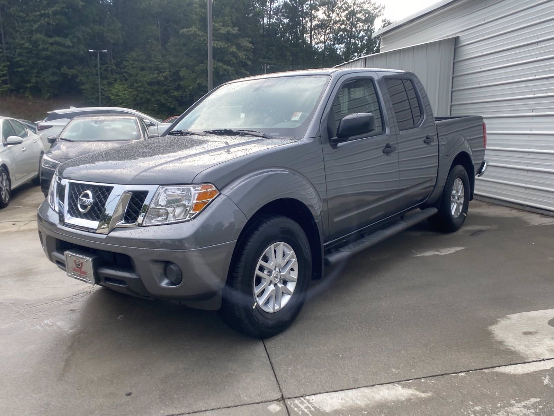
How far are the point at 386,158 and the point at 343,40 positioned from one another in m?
64.3

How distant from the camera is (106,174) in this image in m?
3.02

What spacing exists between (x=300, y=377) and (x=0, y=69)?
5055 cm

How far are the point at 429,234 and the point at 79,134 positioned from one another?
603 centimetres

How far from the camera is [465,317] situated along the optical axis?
357cm

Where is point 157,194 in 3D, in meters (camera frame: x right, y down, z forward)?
(-0.71, -0.08, 2.79)

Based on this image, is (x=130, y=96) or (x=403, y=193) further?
(x=130, y=96)

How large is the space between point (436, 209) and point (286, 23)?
6175cm

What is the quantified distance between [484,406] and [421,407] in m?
0.33

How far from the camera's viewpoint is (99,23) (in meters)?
51.2

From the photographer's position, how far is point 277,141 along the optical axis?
349 cm

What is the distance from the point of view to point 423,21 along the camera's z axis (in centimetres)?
1030

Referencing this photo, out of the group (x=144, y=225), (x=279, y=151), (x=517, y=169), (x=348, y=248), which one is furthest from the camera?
(x=517, y=169)

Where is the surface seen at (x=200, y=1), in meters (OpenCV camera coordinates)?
(-8.40, -22.53, 51.66)

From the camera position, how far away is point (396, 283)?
433cm

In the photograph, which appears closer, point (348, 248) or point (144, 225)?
point (144, 225)

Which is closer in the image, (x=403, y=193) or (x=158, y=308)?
(x=158, y=308)

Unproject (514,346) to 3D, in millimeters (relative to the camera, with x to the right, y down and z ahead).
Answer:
(1569, 913, 3115)

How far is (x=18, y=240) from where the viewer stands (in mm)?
5926

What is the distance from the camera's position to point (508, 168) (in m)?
7.76

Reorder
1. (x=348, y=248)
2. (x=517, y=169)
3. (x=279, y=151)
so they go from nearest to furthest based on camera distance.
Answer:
(x=279, y=151)
(x=348, y=248)
(x=517, y=169)

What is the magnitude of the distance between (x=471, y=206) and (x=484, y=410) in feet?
19.2

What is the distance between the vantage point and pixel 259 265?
10.2ft
